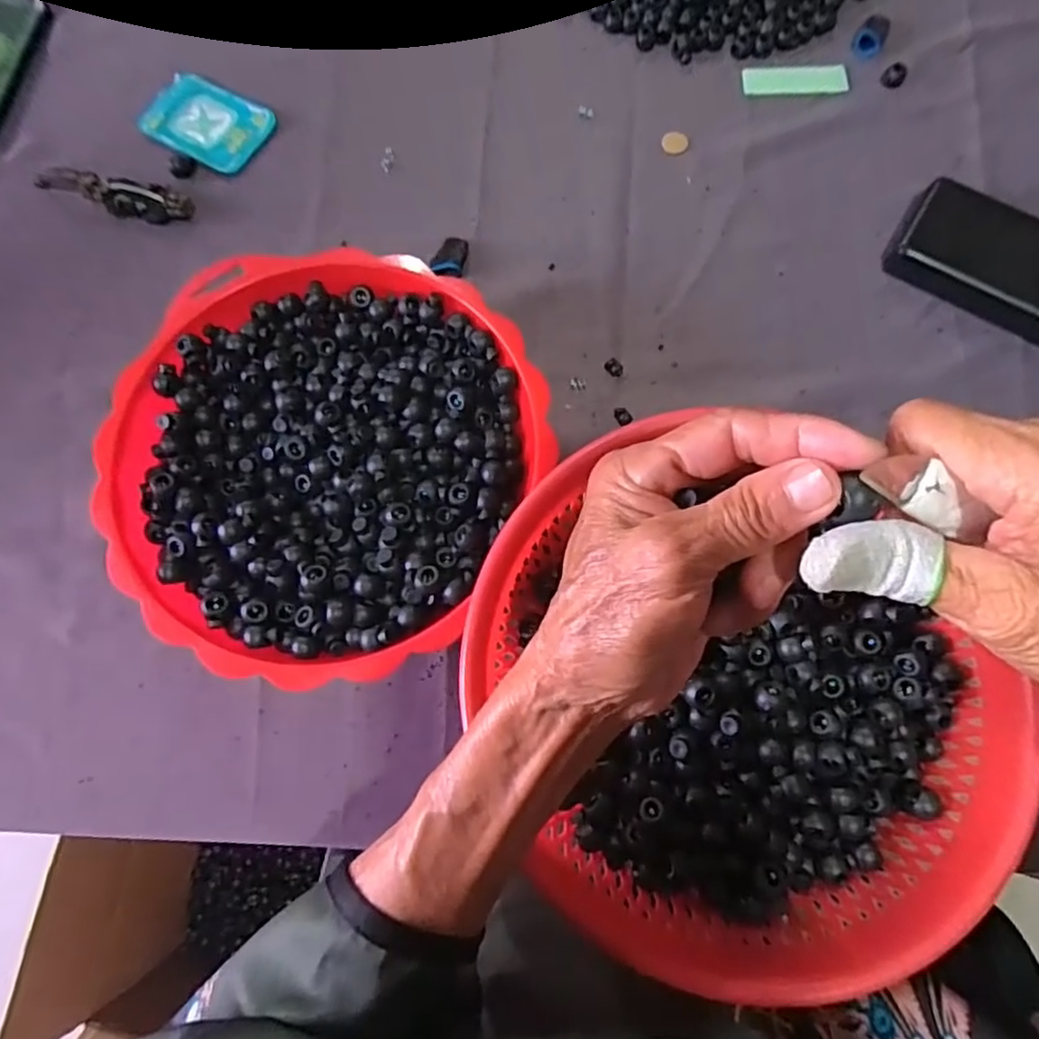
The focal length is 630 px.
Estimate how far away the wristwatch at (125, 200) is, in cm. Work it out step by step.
Opposite edges: (34, 182), (194, 211)
Actual size ≈ 12.0 cm
Size in pixels = sqrt((194 - 34)^2 + (211 - 182)^2) = 163 px
Distance = focal length * actual size / size in pixels = 630 * 12.0 / 163 = 46.4 cm
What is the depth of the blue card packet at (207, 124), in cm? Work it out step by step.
Opposite edges: (155, 97), (261, 150)
Actual size ≈ 9.3 cm
Size in pixels = sqrt((261 - 155)^2 + (150 - 97)^2) = 119 px
Distance = focal length * actual size / size in pixels = 630 * 9.3 / 119 = 49.2 cm
